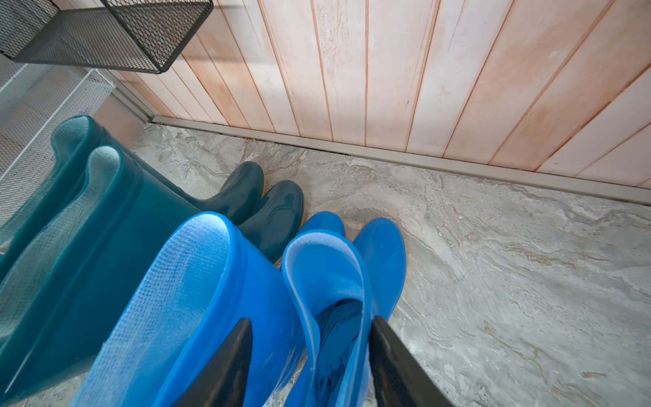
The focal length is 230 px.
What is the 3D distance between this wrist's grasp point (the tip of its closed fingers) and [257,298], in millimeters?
61

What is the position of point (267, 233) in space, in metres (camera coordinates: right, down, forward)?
(-0.071, 0.048, 0.357)

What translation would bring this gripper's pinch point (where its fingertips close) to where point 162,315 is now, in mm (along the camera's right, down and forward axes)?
(-85, 10, 34)

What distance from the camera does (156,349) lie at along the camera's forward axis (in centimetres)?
12.7

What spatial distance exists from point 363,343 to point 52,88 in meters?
0.73

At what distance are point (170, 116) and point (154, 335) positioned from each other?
2.172 feet

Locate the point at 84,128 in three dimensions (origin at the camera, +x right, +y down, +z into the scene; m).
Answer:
(-0.195, -0.058, 0.194)

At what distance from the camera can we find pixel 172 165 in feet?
1.81

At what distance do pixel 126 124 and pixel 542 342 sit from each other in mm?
898

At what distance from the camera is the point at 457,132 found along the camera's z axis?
1.171 feet

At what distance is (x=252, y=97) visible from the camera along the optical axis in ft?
1.50

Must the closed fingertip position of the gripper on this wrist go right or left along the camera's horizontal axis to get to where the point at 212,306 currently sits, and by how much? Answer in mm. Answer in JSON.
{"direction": "left", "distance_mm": 49}

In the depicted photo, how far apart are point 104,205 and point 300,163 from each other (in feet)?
1.10

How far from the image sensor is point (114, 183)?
6.03 inches

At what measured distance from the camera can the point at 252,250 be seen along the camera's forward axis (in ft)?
0.48

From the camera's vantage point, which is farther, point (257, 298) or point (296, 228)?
point (296, 228)

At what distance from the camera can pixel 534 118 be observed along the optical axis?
0.30 meters

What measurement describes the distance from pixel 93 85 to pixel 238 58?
0.34 meters

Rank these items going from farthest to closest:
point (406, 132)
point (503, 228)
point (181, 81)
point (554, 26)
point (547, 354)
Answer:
point (181, 81) → point (406, 132) → point (503, 228) → point (547, 354) → point (554, 26)

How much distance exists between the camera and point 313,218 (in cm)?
36.8

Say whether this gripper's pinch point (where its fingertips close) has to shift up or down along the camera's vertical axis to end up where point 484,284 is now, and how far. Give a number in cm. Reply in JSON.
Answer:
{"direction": "down", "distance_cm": 5.7}

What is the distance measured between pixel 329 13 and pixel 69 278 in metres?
0.34

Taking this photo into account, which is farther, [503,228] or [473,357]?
[503,228]

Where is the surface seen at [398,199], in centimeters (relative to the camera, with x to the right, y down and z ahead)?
(14.5, -0.1, 38.3)

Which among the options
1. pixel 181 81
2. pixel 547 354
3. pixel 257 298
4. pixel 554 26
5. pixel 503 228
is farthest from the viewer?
pixel 181 81

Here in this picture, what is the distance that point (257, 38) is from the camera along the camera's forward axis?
13.55 inches

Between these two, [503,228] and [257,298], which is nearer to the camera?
[257,298]
